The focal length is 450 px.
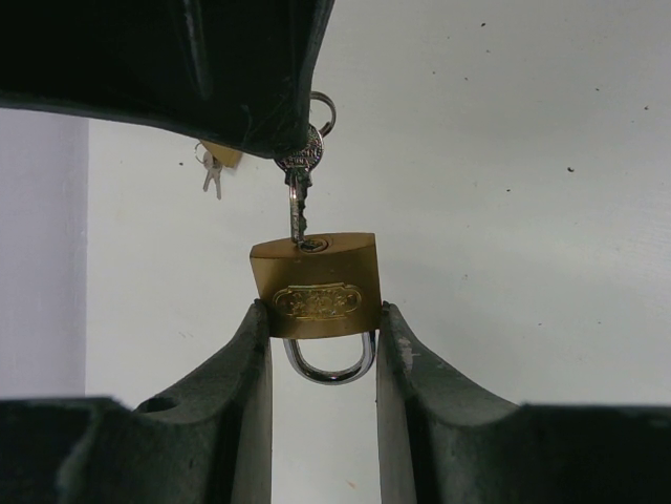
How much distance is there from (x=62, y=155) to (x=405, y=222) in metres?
0.533

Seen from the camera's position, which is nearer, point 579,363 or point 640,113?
point 640,113

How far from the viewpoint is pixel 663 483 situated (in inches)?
1.17

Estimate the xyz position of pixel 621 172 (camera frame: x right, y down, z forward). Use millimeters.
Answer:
(163, -45, 257)

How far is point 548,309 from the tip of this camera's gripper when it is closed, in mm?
198

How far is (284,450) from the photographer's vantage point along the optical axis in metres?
0.078

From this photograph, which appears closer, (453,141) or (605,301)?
(605,301)

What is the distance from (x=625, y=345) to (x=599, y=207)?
0.083m

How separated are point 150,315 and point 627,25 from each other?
1.819 ft

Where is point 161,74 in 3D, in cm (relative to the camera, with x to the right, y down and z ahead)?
(-3.2, -3.3, 8.3)

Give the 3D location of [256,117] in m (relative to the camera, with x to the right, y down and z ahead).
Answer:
(-0.018, -0.031, 0.105)

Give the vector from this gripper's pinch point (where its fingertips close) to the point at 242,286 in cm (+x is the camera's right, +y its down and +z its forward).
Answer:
(-9.3, 1.6, 31.2)

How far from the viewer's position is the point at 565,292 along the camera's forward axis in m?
0.282

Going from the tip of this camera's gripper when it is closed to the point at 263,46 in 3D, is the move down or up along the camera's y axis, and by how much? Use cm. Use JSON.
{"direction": "up", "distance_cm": 6.0}

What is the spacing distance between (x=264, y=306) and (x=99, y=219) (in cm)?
58.8

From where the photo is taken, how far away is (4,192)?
588 millimetres

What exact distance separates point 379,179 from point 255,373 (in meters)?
0.280

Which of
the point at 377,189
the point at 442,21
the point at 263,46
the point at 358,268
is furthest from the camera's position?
the point at 377,189

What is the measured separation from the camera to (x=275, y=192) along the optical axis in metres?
0.420

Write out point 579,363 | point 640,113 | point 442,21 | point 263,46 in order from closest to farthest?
point 263,46 < point 640,113 < point 579,363 < point 442,21

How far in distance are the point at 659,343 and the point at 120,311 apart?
60.7 cm

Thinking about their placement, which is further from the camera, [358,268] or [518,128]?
[518,128]

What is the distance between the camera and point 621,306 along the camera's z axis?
0.264 m

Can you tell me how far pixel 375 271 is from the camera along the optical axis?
13.3cm

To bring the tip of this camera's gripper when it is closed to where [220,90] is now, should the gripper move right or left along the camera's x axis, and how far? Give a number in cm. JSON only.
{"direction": "left", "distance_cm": 2.2}

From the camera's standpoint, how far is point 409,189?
33.9 cm

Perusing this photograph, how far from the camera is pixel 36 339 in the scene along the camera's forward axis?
664 millimetres
